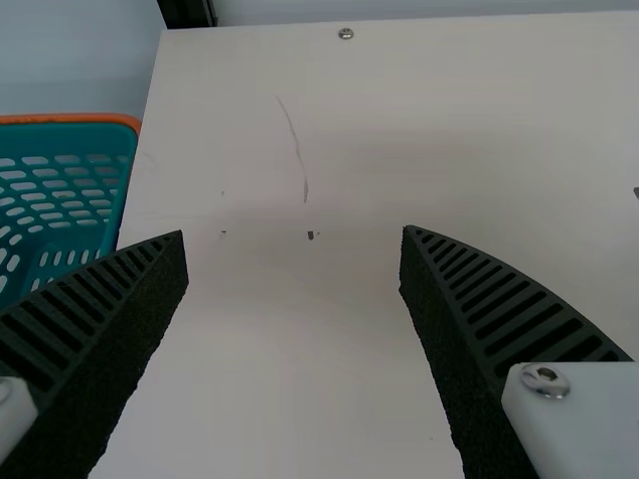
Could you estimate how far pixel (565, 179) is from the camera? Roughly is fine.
roughly 11 inches
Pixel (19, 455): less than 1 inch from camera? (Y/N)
N
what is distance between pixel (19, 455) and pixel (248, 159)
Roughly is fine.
roughly 10 inches
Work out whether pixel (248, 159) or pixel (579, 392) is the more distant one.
pixel (248, 159)
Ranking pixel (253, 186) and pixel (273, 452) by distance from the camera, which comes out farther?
pixel (253, 186)
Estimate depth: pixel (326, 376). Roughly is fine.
roughly 9 inches
